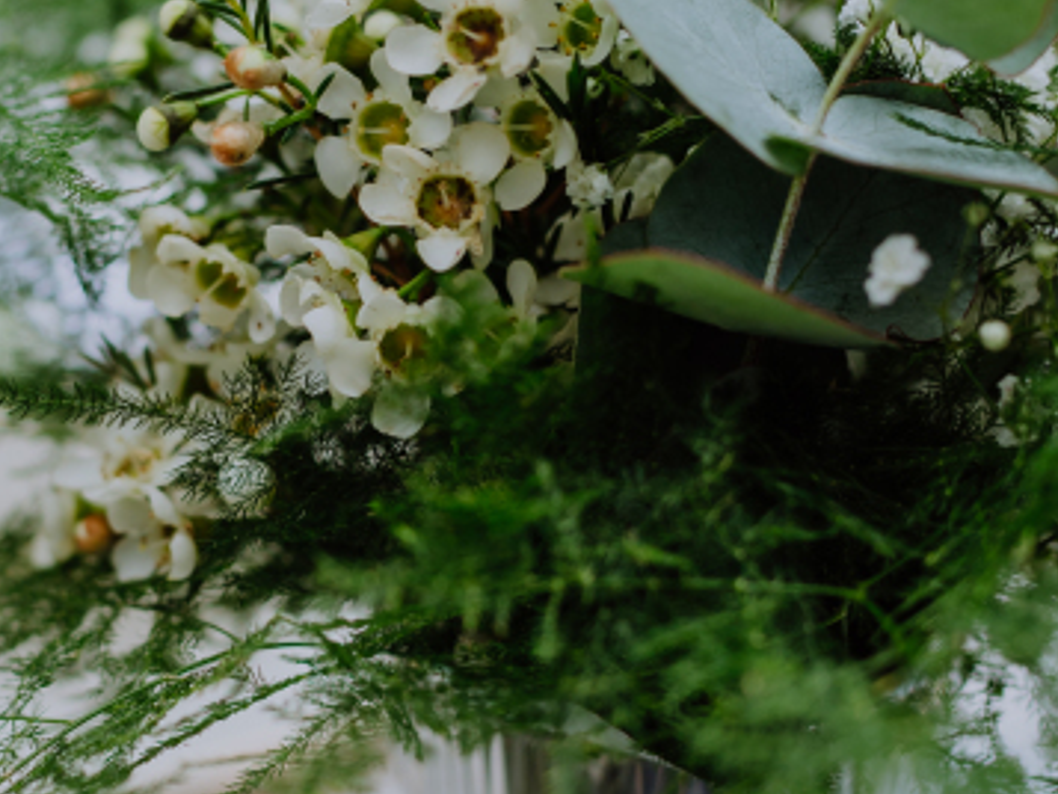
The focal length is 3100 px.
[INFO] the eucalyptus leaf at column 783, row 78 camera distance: 16 in
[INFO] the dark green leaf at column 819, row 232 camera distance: 16 in
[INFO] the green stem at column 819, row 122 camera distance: 16 in
